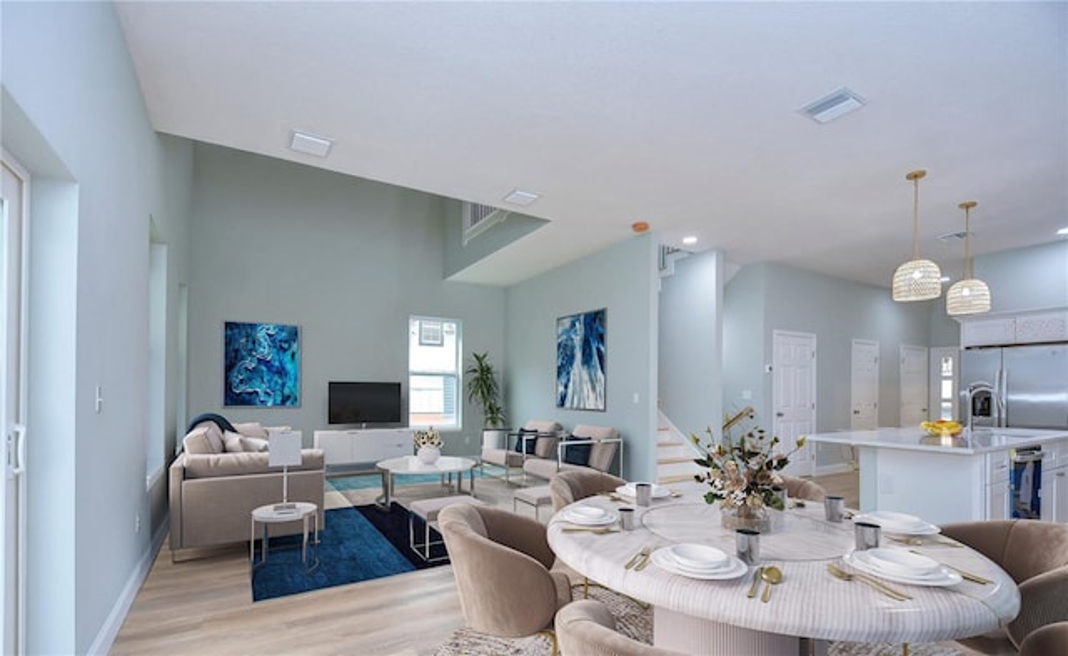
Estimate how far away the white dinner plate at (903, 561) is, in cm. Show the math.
Edges: (865, 555), (941, 566)
Physical size ≈ 21.8 cm
Size in pixels = √((941 − 865)² + (566 − 555)²) = 77 px
Focal length ≈ 550 px
Distance = focal length × physical size / size in pixels = 550 × 21.8 / 77 = 155.7 cm
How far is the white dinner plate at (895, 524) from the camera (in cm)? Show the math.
Edges: (852, 519), (939, 528)
Physical size ≈ 32.1 cm
Size in pixels = √((939 − 852)² + (528 − 519)²) = 87 px
Distance = focal length × physical size / size in pixels = 550 × 32.1 / 87 = 202.9 cm
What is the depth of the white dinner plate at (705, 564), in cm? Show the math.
Edges: (652, 552), (747, 572)
Physical size ≈ 27.5 cm
Size in pixels = √((747 − 652)² + (572 − 552)²) = 97 px
Distance = focal length × physical size / size in pixels = 550 × 27.5 / 97 = 155.9 cm
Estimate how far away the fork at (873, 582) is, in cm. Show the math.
Edges: (827, 566), (912, 599)
Physical size ≈ 25.2 cm
Size in pixels = √((912 − 827)² + (599 − 566)²) = 91 px
Distance = focal length × physical size / size in pixels = 550 × 25.2 / 91 = 152.3 cm
